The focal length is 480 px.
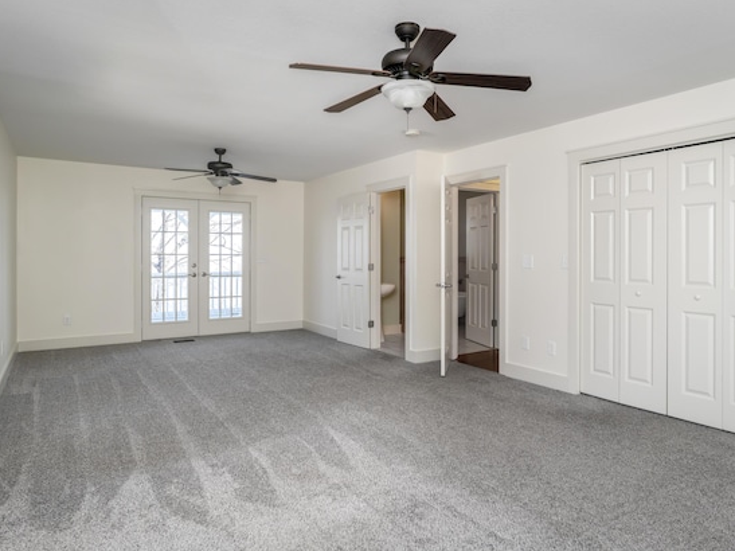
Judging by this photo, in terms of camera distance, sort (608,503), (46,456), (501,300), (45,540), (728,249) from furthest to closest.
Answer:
(501,300)
(728,249)
(46,456)
(608,503)
(45,540)

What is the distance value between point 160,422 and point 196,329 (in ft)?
12.6

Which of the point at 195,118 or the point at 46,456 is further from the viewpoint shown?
the point at 195,118

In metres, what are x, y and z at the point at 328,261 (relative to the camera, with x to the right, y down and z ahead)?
(-0.59, -0.21, 7.20)

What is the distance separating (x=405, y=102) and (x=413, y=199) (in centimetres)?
297

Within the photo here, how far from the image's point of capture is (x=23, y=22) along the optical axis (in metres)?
2.43

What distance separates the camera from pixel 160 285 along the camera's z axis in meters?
6.77

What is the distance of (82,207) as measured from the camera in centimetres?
616

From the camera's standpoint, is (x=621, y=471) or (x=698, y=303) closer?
(x=621, y=471)

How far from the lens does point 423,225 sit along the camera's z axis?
216 inches

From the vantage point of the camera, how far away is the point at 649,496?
8.00 feet

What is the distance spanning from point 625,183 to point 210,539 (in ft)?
12.5

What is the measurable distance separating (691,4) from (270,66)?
227cm

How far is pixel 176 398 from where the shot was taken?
397 cm

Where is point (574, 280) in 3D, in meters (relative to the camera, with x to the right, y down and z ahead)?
(1.81, 0.04, 4.25)

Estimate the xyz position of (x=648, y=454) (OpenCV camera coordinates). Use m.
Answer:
(1.69, 1.08, 2.96)

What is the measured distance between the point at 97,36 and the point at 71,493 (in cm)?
243

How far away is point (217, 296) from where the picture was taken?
23.7ft

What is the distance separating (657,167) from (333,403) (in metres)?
3.11

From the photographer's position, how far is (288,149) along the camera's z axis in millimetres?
5373

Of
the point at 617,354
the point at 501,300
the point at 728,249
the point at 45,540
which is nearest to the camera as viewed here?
the point at 45,540

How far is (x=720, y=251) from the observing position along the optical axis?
134 inches

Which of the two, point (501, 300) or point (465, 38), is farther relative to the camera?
point (501, 300)
